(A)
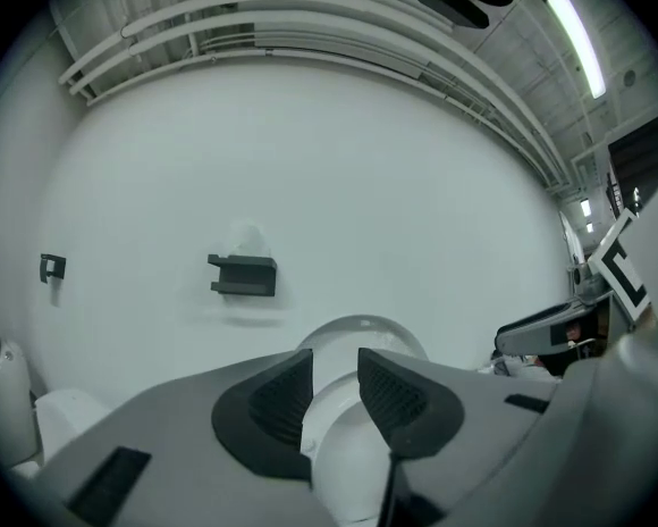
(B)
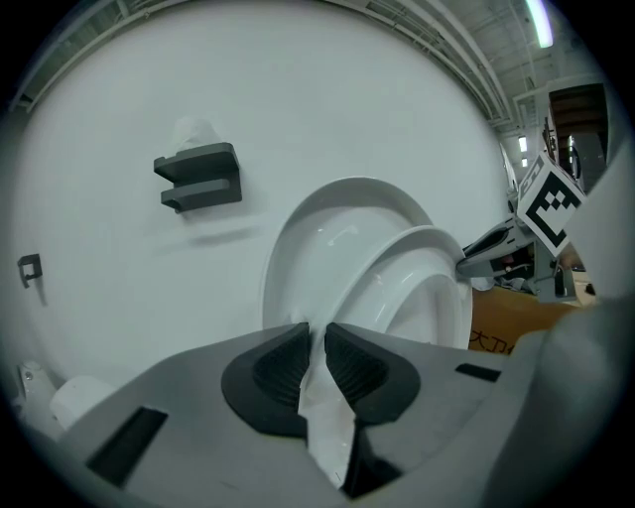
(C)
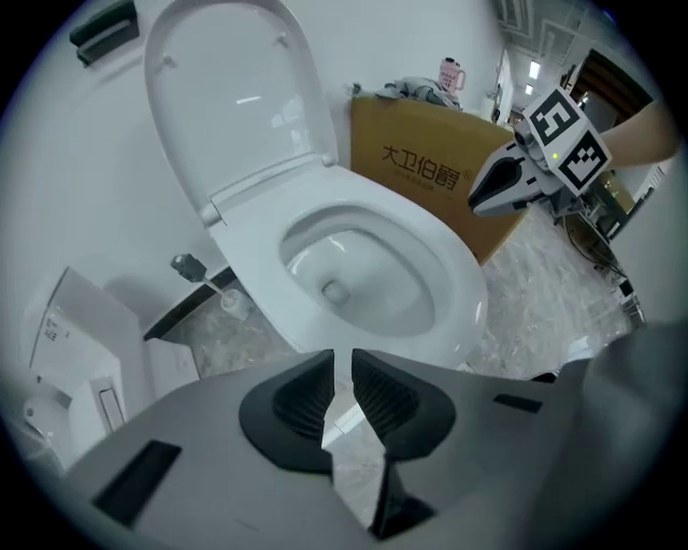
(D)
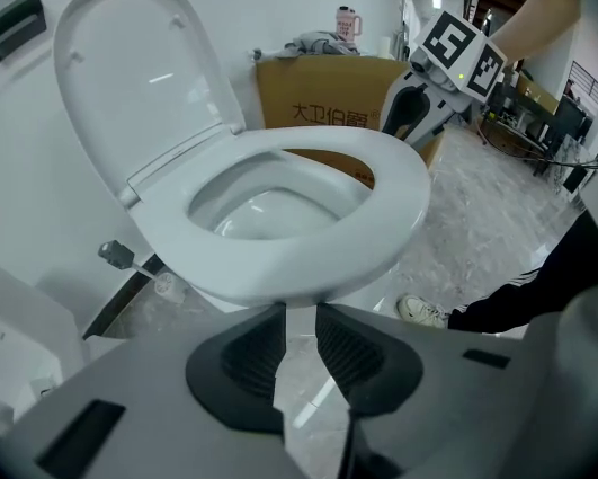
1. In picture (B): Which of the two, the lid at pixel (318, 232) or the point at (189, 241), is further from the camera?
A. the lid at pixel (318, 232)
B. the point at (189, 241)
B
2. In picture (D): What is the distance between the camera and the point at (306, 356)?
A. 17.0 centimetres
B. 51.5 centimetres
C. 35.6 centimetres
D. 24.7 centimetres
B
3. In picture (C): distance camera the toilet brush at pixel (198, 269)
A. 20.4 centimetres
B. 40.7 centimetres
B
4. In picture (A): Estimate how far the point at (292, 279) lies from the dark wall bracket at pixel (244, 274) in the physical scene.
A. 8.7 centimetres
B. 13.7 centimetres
B
